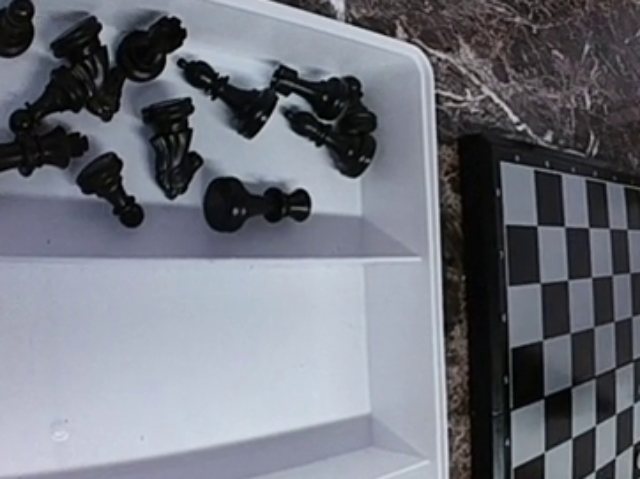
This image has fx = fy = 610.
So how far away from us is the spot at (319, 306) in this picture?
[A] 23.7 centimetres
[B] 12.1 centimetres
A
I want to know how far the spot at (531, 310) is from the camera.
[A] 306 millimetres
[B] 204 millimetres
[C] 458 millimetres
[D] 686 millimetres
A
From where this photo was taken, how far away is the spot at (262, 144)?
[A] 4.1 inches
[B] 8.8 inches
B
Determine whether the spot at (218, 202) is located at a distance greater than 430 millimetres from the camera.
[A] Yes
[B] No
B
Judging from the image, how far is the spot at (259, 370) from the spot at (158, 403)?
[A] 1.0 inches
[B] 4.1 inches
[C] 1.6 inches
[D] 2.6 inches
C
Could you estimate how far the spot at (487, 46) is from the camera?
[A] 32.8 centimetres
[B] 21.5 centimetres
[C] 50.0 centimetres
A
